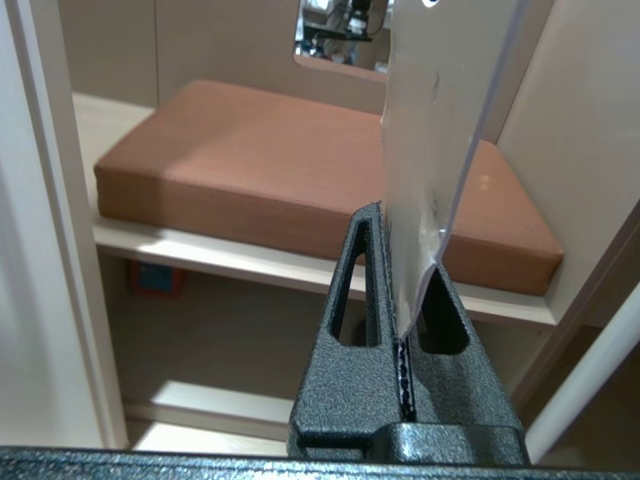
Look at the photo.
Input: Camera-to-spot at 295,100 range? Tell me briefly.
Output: 91.7 cm.
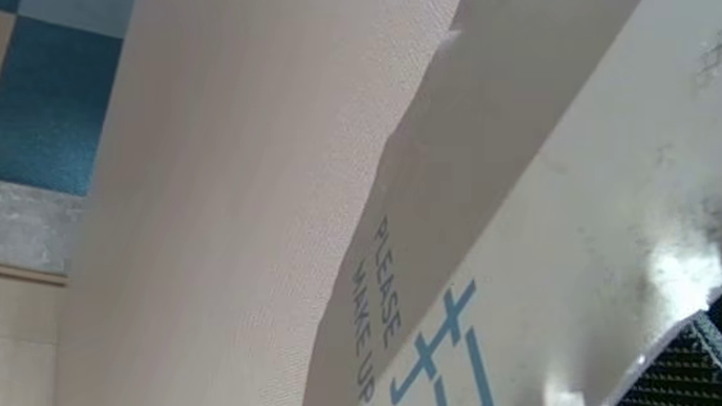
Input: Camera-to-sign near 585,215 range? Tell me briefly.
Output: 9.9 cm.
